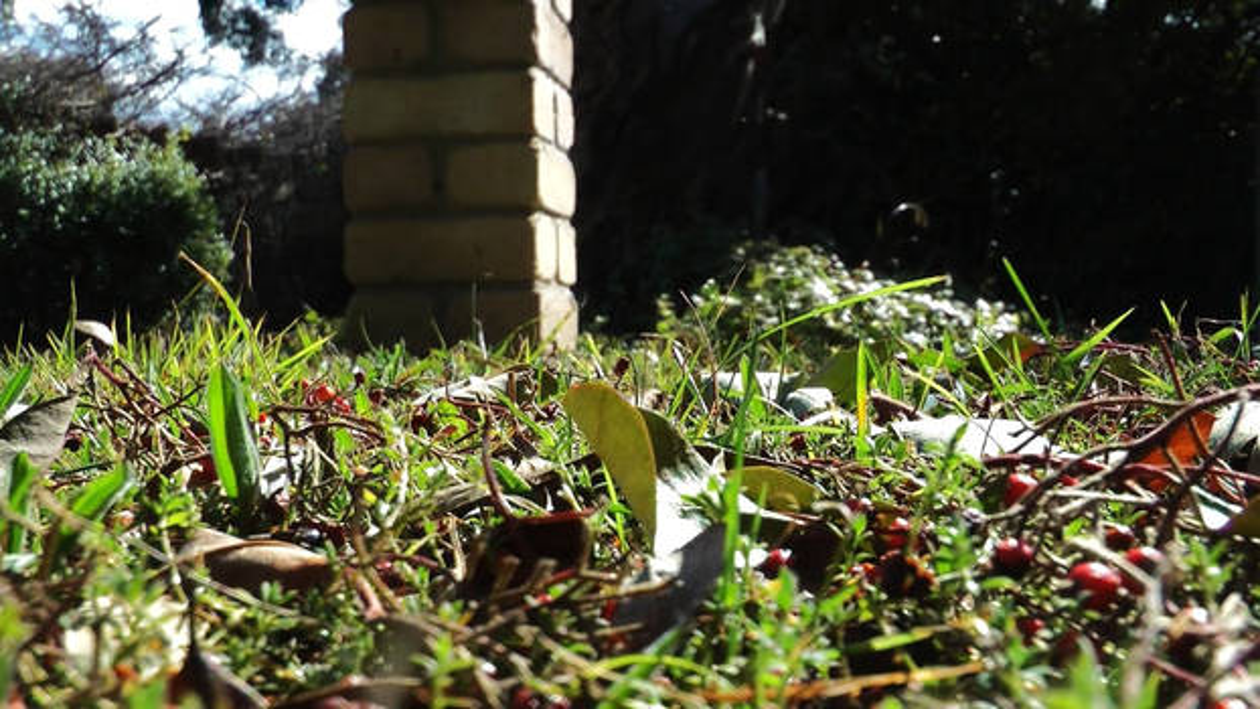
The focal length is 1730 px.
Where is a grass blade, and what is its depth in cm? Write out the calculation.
Location: (849, 302)
Edges: (752, 339), (945, 276)
Apparent span = sqrt((945 - 752)^2 + (339 - 276)^2) = 203 px
Real span: about 7.7 cm
Distance = focal length * real span / apparent span = 1730 * 7.7 / 203 = 65.6 cm
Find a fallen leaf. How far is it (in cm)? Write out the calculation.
Location: (973, 436)
Edges: (890, 428), (1054, 446)
Apparent span = sqrt((1054 - 890)^2 + (446 - 428)^2) = 165 px
Real span: about 5.8 cm
Distance = focal length * real span / apparent span = 1730 * 5.8 / 165 = 60.8 cm
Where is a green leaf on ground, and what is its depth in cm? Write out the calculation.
Location: (618, 444)
Edges: (586, 383), (655, 537)
Apparent span = sqrt((655 - 586)^2 + (537 - 383)^2) = 169 px
Real span: about 5.0 cm
Distance = focal length * real span / apparent span = 1730 * 5.0 / 169 = 51.2 cm
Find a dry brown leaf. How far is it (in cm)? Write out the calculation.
Location: (256, 562)
Edges: (181, 549), (331, 574)
Apparent span = sqrt((331 - 181)^2 + (574 - 549)^2) = 152 px
Real span: about 4.3 cm
Distance = focal length * real span / apparent span = 1730 * 4.3 / 152 = 48.9 cm
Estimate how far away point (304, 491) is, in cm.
55.3
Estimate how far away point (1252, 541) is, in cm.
49.1
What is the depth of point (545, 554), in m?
0.47
